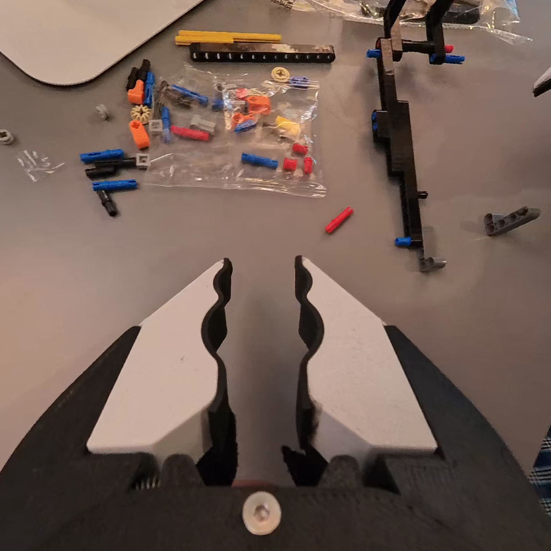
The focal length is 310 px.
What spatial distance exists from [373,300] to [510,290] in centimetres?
10.0

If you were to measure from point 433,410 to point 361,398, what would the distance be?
15 mm

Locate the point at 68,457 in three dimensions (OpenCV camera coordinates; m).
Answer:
(-0.040, 0.035, 0.057)

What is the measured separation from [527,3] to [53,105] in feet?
1.316

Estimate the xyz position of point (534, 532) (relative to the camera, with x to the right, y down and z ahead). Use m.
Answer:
(0.041, 0.042, 0.049)

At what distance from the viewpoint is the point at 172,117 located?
0.206 m

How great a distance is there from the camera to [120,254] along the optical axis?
177 millimetres

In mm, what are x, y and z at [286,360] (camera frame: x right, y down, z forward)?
(6, 50, 178)

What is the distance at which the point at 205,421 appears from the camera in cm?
6.6

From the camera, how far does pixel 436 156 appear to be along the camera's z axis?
24.0 cm

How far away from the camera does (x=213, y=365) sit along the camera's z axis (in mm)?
78

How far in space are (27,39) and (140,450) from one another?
0.865 feet

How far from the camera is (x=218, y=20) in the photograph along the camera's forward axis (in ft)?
0.782

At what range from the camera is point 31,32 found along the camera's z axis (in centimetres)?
20.3

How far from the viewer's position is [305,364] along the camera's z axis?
0.080 metres

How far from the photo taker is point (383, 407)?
6.9 cm

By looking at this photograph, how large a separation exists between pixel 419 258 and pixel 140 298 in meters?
0.177
